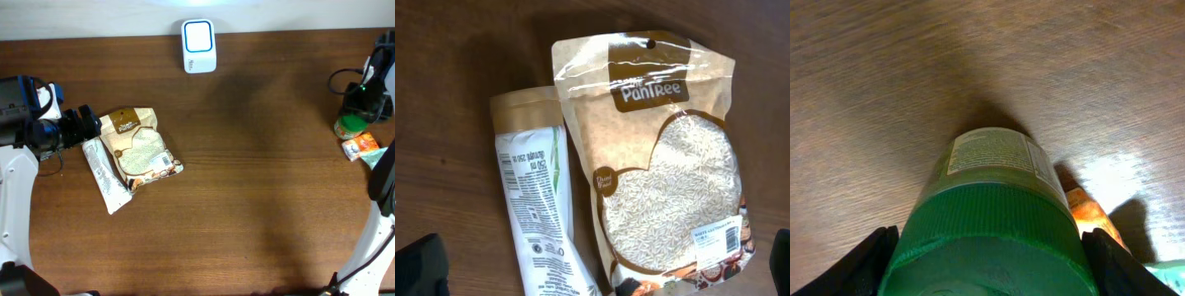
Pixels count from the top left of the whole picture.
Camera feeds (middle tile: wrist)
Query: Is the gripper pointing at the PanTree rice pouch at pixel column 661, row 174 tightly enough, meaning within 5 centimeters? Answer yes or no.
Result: no
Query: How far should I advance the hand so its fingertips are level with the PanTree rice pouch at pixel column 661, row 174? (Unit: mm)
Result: 161
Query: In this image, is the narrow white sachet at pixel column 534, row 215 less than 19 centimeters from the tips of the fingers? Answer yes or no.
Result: yes
